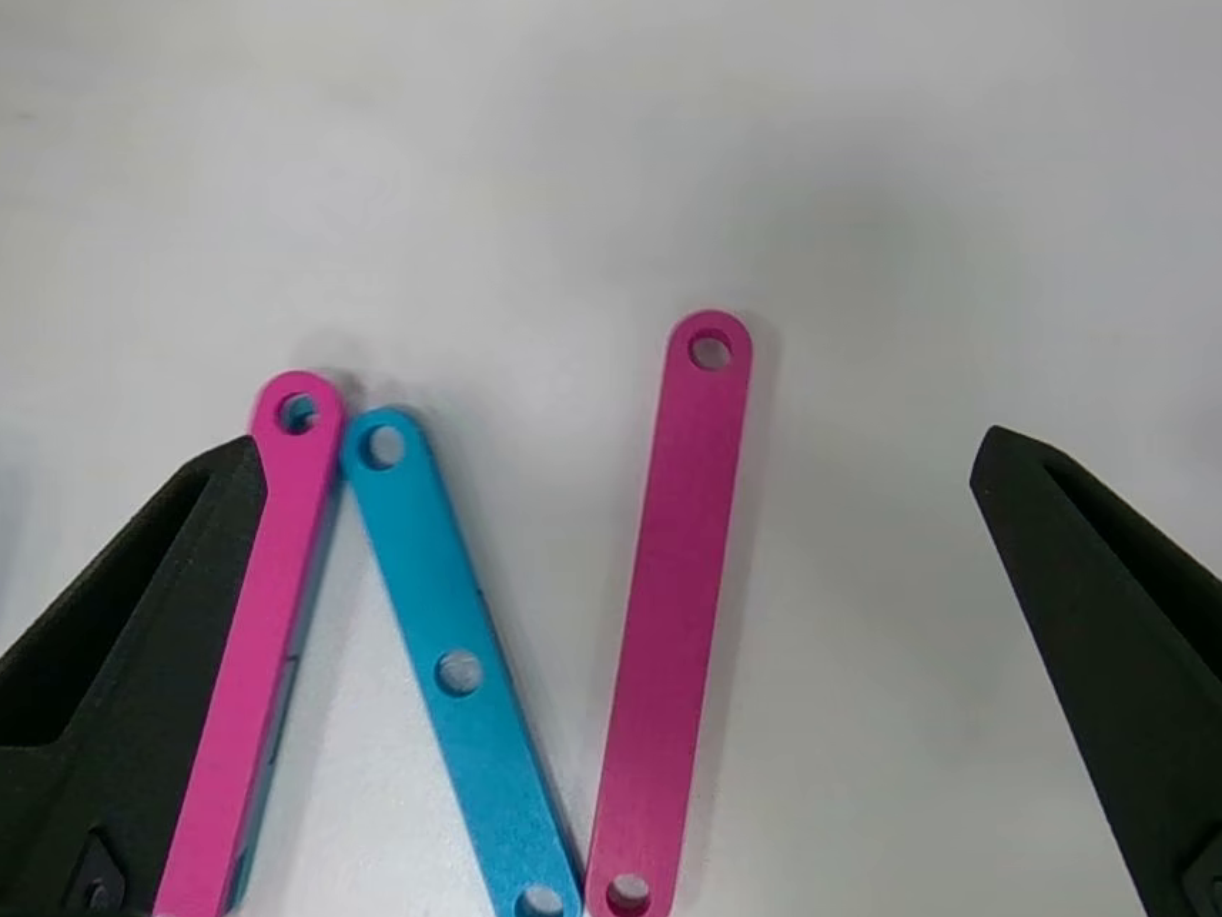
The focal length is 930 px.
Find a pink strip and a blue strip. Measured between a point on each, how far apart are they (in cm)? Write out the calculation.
Pink strip: at (645, 789), depth ≈ 18.6 cm
Blue strip: at (499, 782), depth ≈ 19.0 cm
Gap in the image plane ≈ 2.9 cm
Depth gap = 19.0 - 18.6 = 0.4 cm
Straight-line distance = √(gap in the image plane² + depth gap²) = √(2.9² + 0.4²) = 2.9 cm
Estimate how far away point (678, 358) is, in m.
0.193
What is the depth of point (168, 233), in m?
0.219
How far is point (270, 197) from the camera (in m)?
0.217
